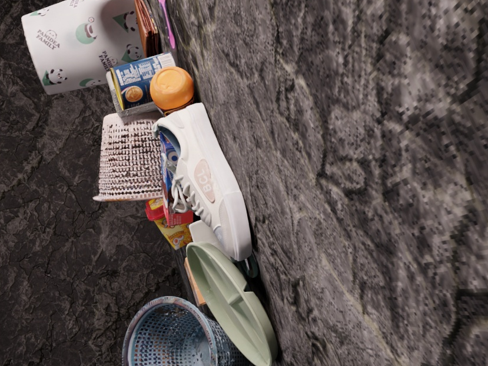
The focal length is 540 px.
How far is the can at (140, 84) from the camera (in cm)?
93.3
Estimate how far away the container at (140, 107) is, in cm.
114.6
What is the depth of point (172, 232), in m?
1.286
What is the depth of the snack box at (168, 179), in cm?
106.5
